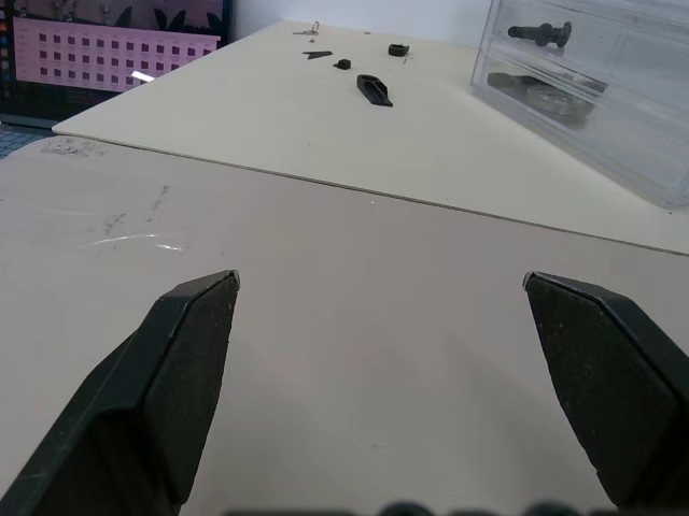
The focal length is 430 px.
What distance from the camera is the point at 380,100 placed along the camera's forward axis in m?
0.305

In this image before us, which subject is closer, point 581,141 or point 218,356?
point 218,356

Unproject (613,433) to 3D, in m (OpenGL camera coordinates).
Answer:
(0.045, -0.029, -0.070)

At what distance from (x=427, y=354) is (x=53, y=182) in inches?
6.54

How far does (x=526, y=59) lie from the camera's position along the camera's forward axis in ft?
1.058

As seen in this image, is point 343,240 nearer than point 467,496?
No

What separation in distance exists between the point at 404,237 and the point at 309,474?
0.103 meters

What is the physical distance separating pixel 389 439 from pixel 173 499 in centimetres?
5.2

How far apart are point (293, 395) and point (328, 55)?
0.387 meters

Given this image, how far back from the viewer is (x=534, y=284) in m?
0.096

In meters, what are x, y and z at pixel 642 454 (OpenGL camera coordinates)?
(0.045, -0.030, -0.064)

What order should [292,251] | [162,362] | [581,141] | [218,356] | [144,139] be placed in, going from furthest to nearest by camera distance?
[581,141] → [144,139] → [292,251] → [218,356] → [162,362]

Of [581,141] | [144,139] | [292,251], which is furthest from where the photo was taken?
[581,141]

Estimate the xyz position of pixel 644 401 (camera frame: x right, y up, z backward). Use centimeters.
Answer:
(4.5, -2.1, -6.3)

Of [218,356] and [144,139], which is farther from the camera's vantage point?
[144,139]

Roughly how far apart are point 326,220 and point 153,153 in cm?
9.7

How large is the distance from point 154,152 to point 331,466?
0.172 metres

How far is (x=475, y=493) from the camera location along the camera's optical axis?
0.091 m

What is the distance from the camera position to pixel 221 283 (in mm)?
91

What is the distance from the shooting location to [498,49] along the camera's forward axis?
34.8 cm

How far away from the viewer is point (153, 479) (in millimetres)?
63

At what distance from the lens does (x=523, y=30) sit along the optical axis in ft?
1.053

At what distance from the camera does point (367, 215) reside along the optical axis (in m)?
0.180
